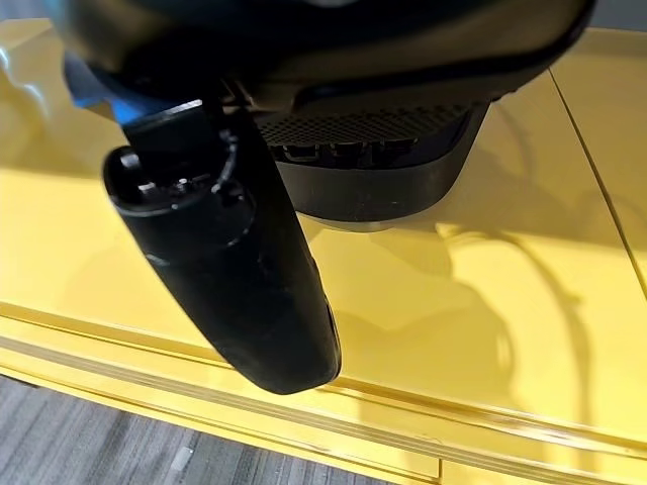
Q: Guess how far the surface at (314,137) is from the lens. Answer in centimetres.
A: 7.3 centimetres.
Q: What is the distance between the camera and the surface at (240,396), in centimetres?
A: 12.5 centimetres.
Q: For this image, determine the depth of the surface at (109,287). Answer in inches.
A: 6.4 inches.
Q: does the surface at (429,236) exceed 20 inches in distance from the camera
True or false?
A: False.
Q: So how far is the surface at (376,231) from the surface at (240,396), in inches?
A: 4.2 inches.
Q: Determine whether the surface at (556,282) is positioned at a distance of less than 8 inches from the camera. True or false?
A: True.
